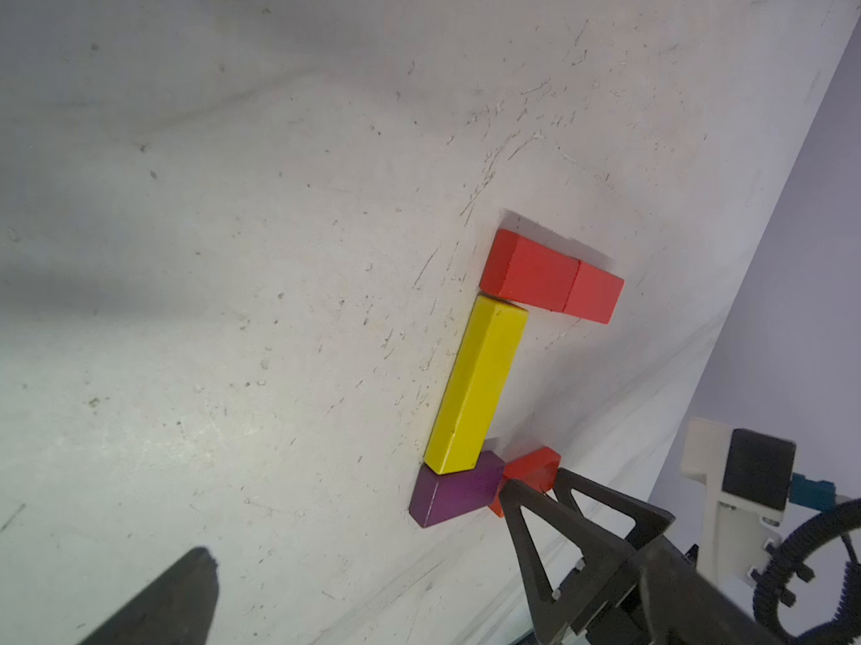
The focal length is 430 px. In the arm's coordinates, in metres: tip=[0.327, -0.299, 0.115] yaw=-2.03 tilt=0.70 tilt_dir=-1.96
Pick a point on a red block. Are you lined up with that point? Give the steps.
Red block: at (527, 273)
Where the gripper would land if lowered straight down: (274, 391)
Error right in the picture ≈ 0.122 m
Error up in the picture ≈ 0.021 m
Picture right, in the arm's axes = (cos(yaw), sin(yaw)) = (cos(-2.03), sin(-2.03)) = (-0.443, -0.896)
Picture up, in the arm's axes = (-sin(yaw), cos(yaw)) = (0.896, -0.443)
Move = error right × picture right + error up × picture up = 0.122 × (-0.443, -0.896) + 0.021 × (0.896, -0.443) = (-0.035, -0.119) m
New position = tip + move = (0.327, -0.299) + (-0.035, -0.119) = (0.292, -0.418) m
Length of the move = √((-0.035)² + (-0.119)²) = 0.124 m
Lined up (within 0.02 m)? 0.124 ≥ 0.02, so no
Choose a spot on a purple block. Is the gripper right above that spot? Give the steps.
Purple block: at (446, 495)
Where the gripper would land if lowered straight down: (274, 391)
Error right in the picture ≈ 0.076 m
Error up in the picture ≈ -0.088 m
Picture right, in the arm's axes = (cos(yaw), sin(yaw)) = (cos(-2.03), sin(-2.03)) = (-0.443, -0.896)
Picture up, in the arm's axes = (-sin(yaw), cos(yaw)) = (0.896, -0.443)
Move = error right × picture right + error up × picture up = 0.076 × (-0.443, -0.896) + (-0.088) × (0.896, -0.443) = (-0.113, -0.029) m
New position = tip + move = (0.327, -0.299) + (-0.113, -0.029) = (0.214, -0.328) m
Length of the move = √((-0.113)² + (-0.029)²) = 0.117 m
Lined up (within 0.02 m)? 0.117 ≥ 0.02, so no
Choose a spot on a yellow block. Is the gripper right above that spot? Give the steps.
Yellow block: at (497, 321)
Where the gripper would land if lowered straight down: (274, 391)
Error right in the picture ≈ 0.105 m
Error up in the picture ≈ 0.002 m
Picture right, in the arm's axes = (cos(yaw), sin(yaw)) = (cos(-2.03), sin(-2.03)) = (-0.443, -0.896)
Picture up, in the arm's axes = (-sin(yaw), cos(yaw)) = (0.896, -0.443)
Move = error right × picture right + error up × picture up = 0.105 × (-0.443, -0.896) + 0.002 × (0.896, -0.443) = (-0.045, -0.095) m
New position = tip + move = (0.327, -0.299) + (-0.045, -0.095) = (0.282, -0.394) m
Length of the move = √((-0.045)² + (-0.095)²) = 0.105 m
Lined up (within 0.02 m)? 0.105 ≥ 0.02, so no
